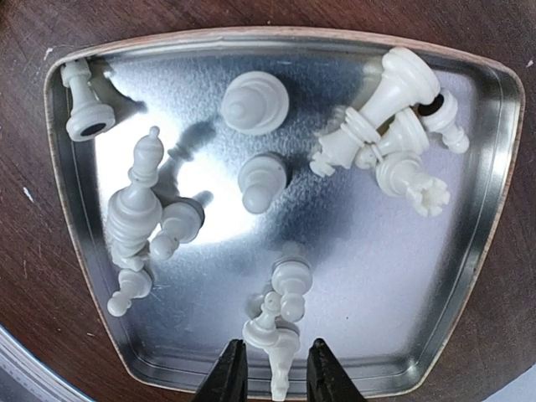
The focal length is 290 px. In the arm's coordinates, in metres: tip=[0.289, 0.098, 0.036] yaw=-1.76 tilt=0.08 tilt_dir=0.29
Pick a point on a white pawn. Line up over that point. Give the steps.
White pawn: pixel (135, 284)
Spot straight below the gripper: (278, 310)
Offset right in the image: about -0.060 m
Offset up in the image: about 0.014 m
Image right, in the arm's axes = (cos(yaw), sin(yaw)) = (cos(-1.76), sin(-1.76)) = (-0.188, -0.982)
Image up, in the arm's axes = (-sin(yaw), cos(yaw)) = (0.982, -0.188)
Move = offset right * image right + offset up * image up = -0.060 * (-0.188, -0.982) + 0.014 * (0.982, -0.188) = (0.025, 0.056) m
Target = tip + move = (0.289, 0.098) + (0.025, 0.056) = (0.314, 0.154) m
Distance to move = sqrt(0.025^2 + 0.056^2) = 0.061 m
Already lined up (within 0.02 m)? 0.061 >= 0.02, so no
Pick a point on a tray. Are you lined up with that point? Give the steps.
Tray: pixel (395, 274)
Spot straight below the gripper: (278, 310)
Offset right in the image: about 0.050 m
Offset up in the image: about 0.016 m
Image right, in the arm's axes = (cos(yaw), sin(yaw)) = (cos(-1.76), sin(-1.76)) = (-0.188, -0.982)
Image up, in the arm's axes = (-sin(yaw), cos(yaw)) = (0.982, -0.188)
Move = offset right * image right + offset up * image up = 0.050 * (-0.188, -0.982) + 0.016 * (0.982, -0.188) = (0.006, -0.052) m
Target = tip + move = (0.289, 0.098) + (0.006, -0.052) = (0.295, 0.046) m
Distance to move = sqrt(0.006^2 + (-0.052)^2) = 0.052 m
Lined up (within 0.02 m)? 0.052 >= 0.02, so no
